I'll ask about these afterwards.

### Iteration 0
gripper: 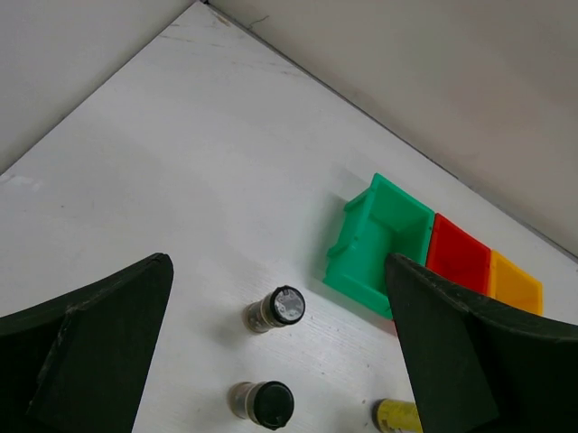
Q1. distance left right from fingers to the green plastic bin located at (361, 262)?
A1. Right: 11.7 centimeters


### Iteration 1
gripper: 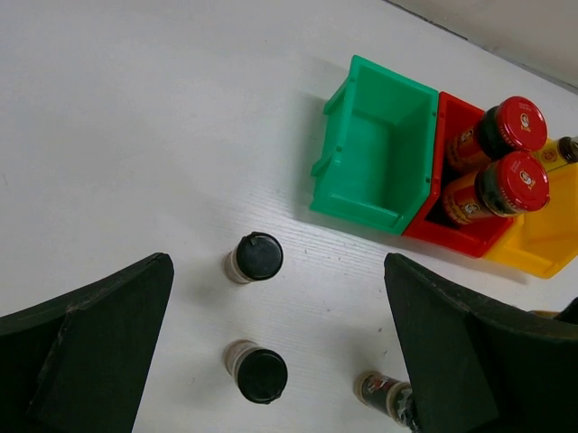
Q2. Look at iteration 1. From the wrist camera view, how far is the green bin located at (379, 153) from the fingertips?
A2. Around 36.7 centimeters

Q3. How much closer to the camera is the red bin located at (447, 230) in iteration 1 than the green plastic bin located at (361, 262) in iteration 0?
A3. 13.0 centimeters

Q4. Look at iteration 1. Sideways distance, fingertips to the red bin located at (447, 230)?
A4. Right: 19.5 centimeters

